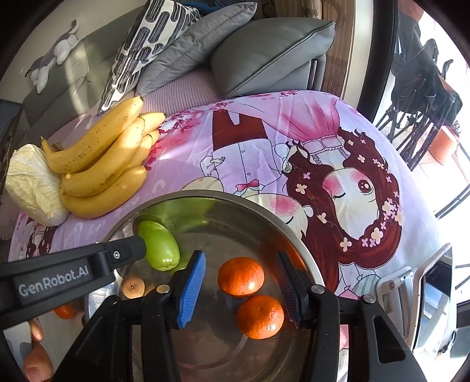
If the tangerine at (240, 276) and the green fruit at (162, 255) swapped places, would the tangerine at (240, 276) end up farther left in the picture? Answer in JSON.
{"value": "yes"}

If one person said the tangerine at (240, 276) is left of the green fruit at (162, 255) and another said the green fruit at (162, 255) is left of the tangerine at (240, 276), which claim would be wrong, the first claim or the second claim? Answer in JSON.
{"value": "the first claim"}

